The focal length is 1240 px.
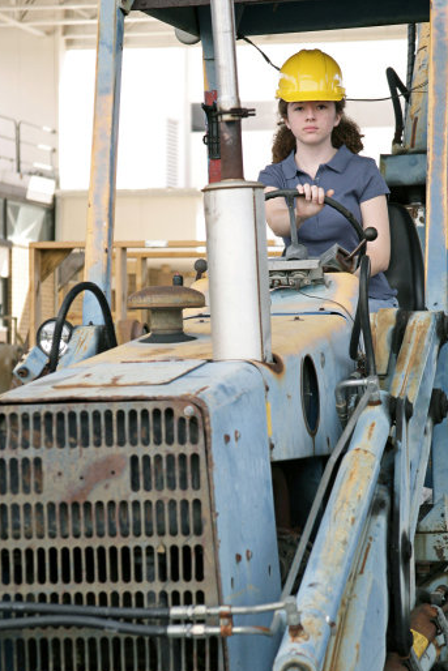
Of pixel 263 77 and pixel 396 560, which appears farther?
pixel 263 77

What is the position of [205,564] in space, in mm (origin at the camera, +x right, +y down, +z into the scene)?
(-35, 440, 2359)

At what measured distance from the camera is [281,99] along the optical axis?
4.36 meters

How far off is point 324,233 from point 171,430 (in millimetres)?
1906

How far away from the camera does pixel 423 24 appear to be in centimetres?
509

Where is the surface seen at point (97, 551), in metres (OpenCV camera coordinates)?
(-0.25, 0.42, 2.40)

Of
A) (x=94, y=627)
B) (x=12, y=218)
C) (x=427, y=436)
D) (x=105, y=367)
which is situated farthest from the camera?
(x=12, y=218)

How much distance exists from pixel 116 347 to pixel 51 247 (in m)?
14.2

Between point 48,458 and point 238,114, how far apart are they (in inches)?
34.3

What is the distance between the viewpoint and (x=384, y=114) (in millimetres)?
32941

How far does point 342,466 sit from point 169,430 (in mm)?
559

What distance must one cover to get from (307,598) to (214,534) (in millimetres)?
228

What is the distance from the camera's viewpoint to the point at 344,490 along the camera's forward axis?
2.72m

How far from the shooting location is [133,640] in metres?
2.39

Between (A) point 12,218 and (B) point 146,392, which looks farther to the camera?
(A) point 12,218

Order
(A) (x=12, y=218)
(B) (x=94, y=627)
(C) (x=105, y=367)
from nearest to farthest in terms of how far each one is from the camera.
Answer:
(B) (x=94, y=627) < (C) (x=105, y=367) < (A) (x=12, y=218)

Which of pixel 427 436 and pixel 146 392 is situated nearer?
pixel 146 392

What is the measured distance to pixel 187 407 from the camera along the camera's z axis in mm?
2390

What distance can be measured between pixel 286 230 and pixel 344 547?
1.79 metres

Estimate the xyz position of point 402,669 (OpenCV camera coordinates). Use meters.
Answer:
(0.44, 0.81, 2.97)

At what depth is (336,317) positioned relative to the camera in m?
3.50

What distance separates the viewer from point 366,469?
2.80 metres

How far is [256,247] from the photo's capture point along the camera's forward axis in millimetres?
2733
